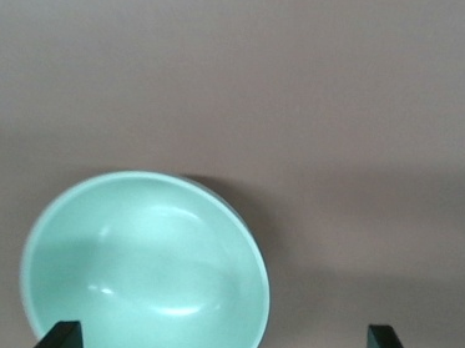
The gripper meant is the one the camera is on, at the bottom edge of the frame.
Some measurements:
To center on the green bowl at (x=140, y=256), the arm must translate left.
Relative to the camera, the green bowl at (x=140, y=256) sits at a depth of 12.0 inches.
